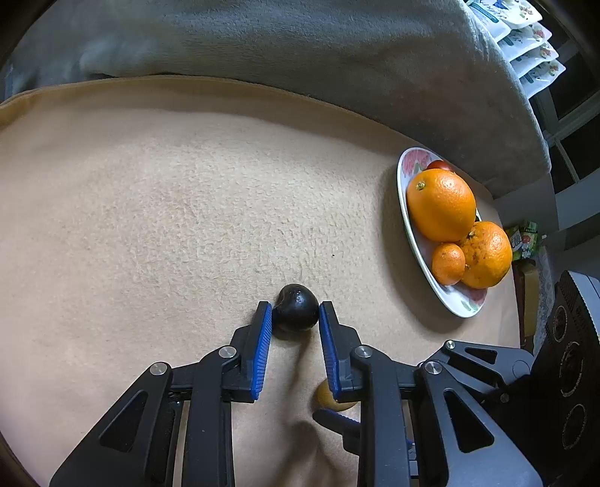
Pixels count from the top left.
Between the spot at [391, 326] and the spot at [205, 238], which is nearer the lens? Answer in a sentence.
The spot at [205, 238] sits closer.
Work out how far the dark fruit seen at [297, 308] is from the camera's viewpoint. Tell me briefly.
Somewhere near 117 mm.
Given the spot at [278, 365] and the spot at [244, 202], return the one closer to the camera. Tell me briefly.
The spot at [278, 365].
